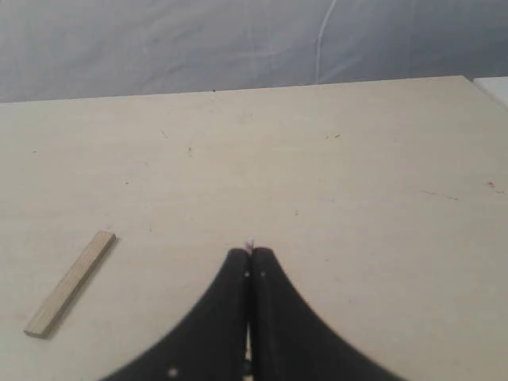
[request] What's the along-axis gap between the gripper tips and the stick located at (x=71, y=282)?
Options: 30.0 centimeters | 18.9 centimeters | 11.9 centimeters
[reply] 18.9 centimeters
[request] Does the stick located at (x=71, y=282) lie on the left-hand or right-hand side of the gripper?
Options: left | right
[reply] left
